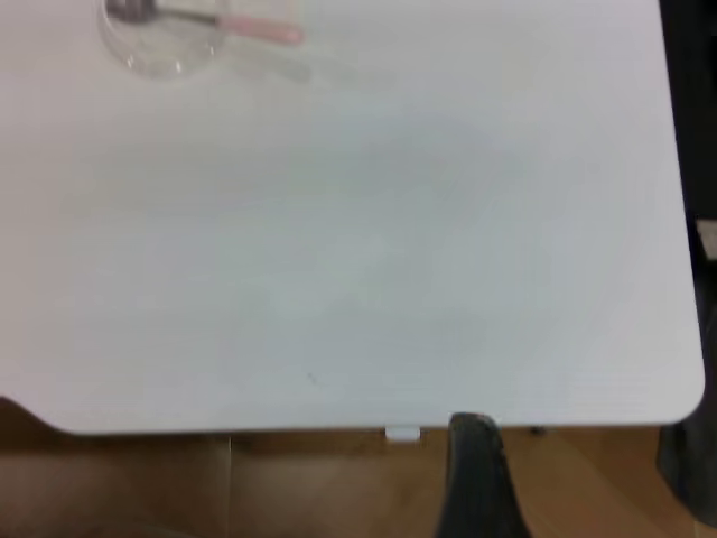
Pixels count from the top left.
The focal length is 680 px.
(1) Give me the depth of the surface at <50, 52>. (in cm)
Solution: 45.7 centimeters
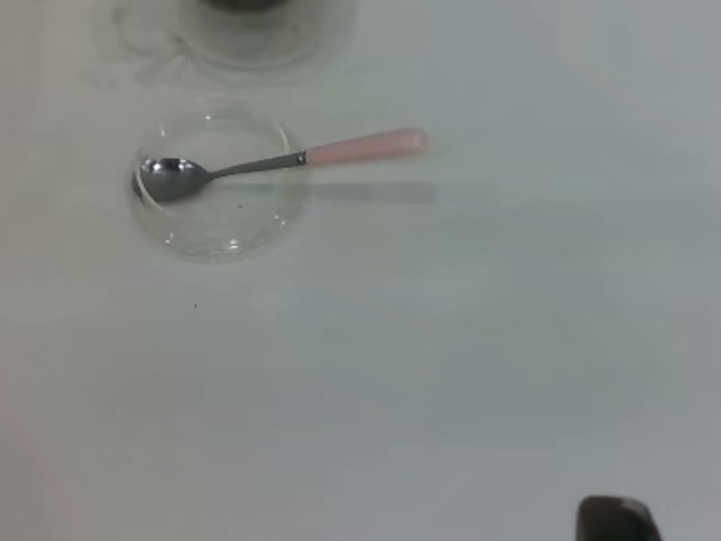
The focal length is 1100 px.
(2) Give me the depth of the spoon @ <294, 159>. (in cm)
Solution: 55.0 centimeters
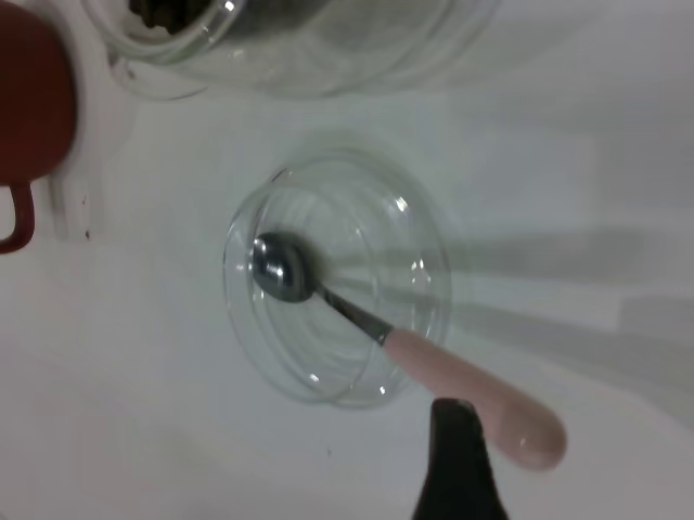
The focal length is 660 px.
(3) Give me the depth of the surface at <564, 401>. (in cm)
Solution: 18.8 centimeters
